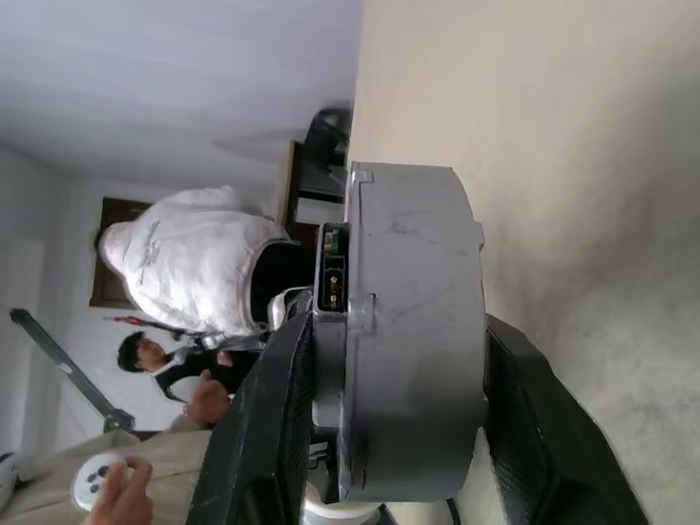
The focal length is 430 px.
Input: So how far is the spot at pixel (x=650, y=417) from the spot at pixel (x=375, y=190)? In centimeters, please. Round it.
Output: 15 centimeters
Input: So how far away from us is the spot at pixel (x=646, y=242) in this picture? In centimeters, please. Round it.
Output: 17 centimeters
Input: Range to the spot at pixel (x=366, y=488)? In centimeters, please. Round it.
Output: 8 centimeters
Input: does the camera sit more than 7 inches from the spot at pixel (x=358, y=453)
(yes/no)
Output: No
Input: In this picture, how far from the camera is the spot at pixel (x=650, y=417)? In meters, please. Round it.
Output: 0.17 meters
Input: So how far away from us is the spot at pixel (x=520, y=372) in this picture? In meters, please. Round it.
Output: 0.07 meters
